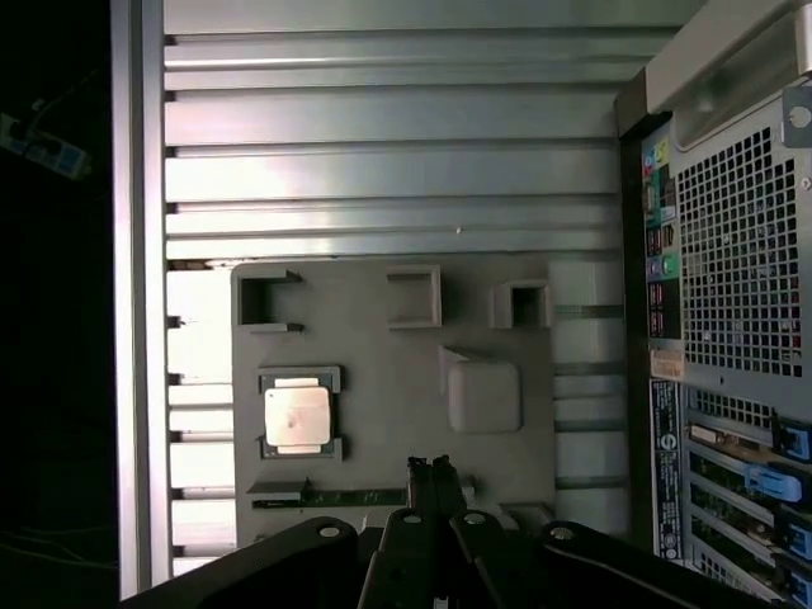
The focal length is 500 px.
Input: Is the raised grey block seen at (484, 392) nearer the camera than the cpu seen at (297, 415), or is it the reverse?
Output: Of the raised grey block seen at (484, 392) and the cpu seen at (297, 415), nearest the camera position is the raised grey block.
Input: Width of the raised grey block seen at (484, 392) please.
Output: The estimated width of the raised grey block seen at (484, 392) is 1.1 inches.
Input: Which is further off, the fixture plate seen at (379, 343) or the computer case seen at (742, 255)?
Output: For the fixture plate seen at (379, 343) versus the computer case seen at (742, 255), the deeper object is the fixture plate.
